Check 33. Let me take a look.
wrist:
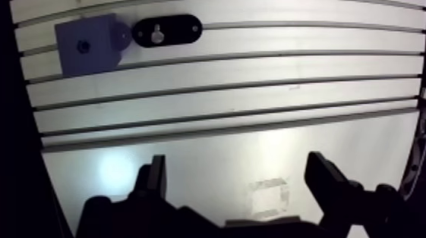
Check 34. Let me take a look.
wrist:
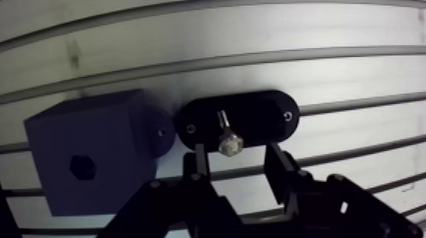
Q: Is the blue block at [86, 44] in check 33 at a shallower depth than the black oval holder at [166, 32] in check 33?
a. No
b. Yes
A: b
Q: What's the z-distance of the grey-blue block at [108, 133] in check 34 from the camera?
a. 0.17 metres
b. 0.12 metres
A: a
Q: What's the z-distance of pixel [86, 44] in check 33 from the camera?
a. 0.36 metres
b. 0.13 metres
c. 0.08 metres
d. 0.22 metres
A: a
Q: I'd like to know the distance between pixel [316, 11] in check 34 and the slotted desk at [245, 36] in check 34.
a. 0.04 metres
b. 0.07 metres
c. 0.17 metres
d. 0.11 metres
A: b
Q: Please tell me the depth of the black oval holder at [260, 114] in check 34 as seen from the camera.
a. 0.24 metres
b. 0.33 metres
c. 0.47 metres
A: a
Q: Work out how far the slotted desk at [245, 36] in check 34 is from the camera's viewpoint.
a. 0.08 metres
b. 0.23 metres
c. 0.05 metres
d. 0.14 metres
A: b
